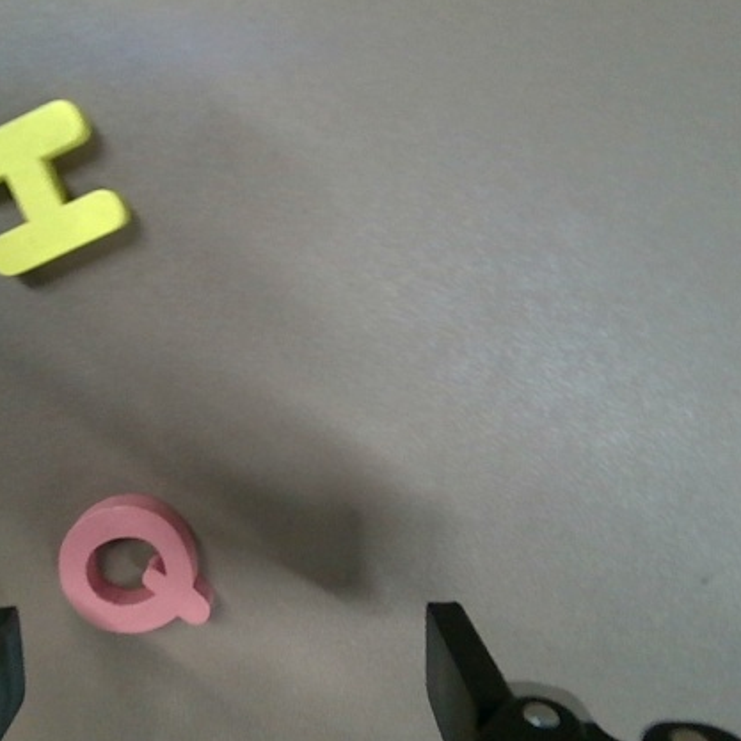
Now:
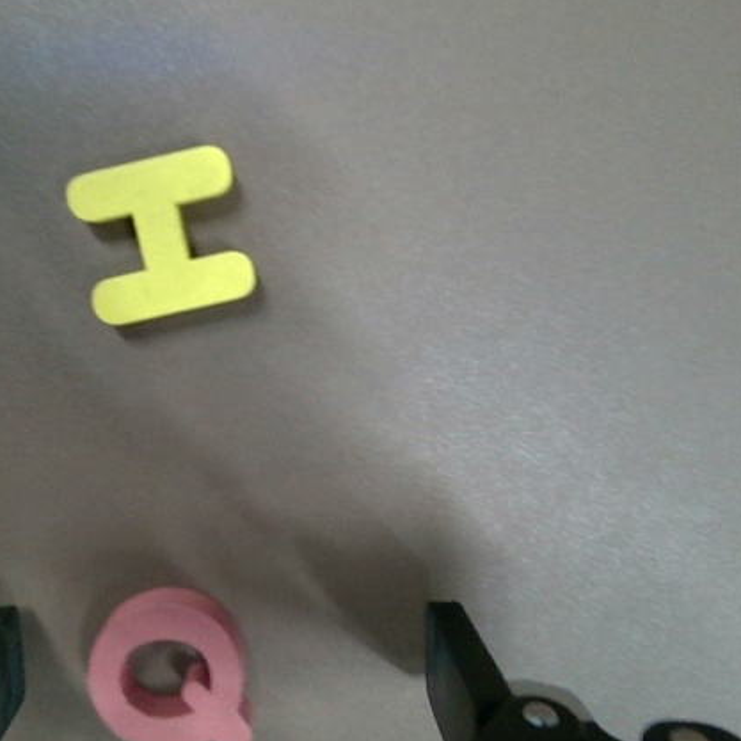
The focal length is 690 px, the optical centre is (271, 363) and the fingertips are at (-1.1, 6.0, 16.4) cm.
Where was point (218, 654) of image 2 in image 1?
[165, 542]
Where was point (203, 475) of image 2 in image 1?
[127, 397]
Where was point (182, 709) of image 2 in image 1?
[146, 594]
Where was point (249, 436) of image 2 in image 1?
[157, 353]
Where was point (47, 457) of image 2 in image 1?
out of view
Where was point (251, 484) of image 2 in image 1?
[171, 403]
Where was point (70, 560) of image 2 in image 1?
[29, 489]
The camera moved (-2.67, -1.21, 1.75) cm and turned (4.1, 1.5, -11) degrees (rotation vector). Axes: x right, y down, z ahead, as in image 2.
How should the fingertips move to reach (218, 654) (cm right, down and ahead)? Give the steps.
Match in image 1: (165, 542)
Lens distortion: small
With the camera's turn undone = (165, 542) rotated by (-4.1, -1.5, 11) degrees = (106, 570)
Shift in x = 106 − 218 = -112 px
Pixels from centre = 106 − 271 = -165 px
Depth = (focal length × move right − pixels from centre × move ahead) / shift = (690 × (-2.67) − (-165) × 1.75) / (-112) = (-1842.3 − (-288.75)) / (-112) = -1553.55 / (-112) = 13.9 cm
Right of the camera = (x − centre x) × depth / focal length = (218 − 271) × 13.9 / 690 = -1.1 cm
Down from the camera = (y − centre y) × depth / focal length = (654 − 363) × 13.9 / 690 = 5.9 cm
Offset = (right, down, depth) − fingertips = (-1.1, 5.9, 13.9) − (-1.1, 6.0, 16.4) = (0.0, -0.1, -2.5) cm
Is that point where the fingertips would close? maybe
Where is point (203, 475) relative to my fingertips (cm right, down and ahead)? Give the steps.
Match in image 1: (127, 397)
Lens distortion: small
With the camera's turn undone = (127, 397) rotated by (-4.1, -1.5, 11) degrees = (99, 417)
Shift in x = 99 − 203 = -104 px
Pixels from centre = 99 − 271 = -172 px
Depth = (focal length × move right − pixels from centre × move ahead) / shift = (690 × (-2.67) − (-172) × 1.75) / (-104) = (-1842.3 − (-301)) / (-104) = -1541.3 / (-104) = 14.8 cm
Right of the camera = (x − centre x) × depth / focal length = (203 − 271) × 14.8 / 690 = -1.5 cm
Down from the camera = (y − centre y) × depth / focal length = (475 − 363) × 14.8 / 690 = 2.4 cm
Offset = (right, down, depth) − fingertips = (-1.5, 2.4, 14.8) − (-1.1, 6.0, 16.4) = (-0.4, -3.6, -1.6) cm
Is that point where the fingertips would close? no
